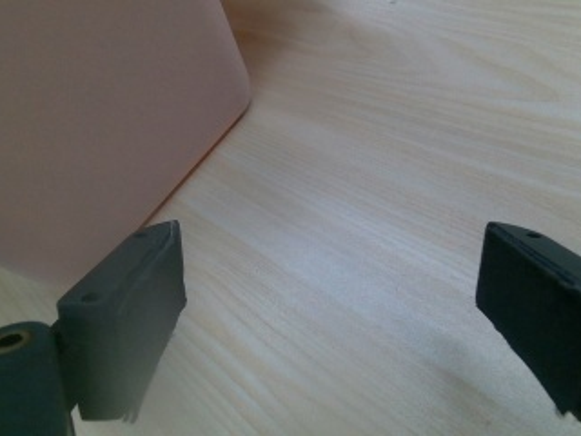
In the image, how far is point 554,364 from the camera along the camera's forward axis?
0.248 feet

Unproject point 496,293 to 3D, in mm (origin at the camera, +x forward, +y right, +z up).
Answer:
(94, 50, -18)

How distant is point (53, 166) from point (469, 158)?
6.56 inches

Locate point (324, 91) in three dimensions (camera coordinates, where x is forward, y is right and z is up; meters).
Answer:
(0.211, 0.018, 0.068)

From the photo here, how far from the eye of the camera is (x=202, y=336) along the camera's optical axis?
163 mm

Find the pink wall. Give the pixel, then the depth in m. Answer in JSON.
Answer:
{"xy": [46, 117], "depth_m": 0.136}

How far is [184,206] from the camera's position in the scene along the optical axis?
0.198m

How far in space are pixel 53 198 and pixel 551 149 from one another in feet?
0.658

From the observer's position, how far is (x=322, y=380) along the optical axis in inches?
5.61

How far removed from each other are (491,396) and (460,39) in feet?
0.562

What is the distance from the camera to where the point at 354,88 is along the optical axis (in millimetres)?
206

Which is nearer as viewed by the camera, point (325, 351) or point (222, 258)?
point (325, 351)

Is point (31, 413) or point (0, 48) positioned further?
point (0, 48)

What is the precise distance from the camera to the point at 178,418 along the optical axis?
14.9cm

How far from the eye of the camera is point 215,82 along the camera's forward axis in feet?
0.617

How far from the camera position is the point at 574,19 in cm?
19.1

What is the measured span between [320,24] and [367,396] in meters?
0.207

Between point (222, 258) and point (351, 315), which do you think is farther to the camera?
point (222, 258)
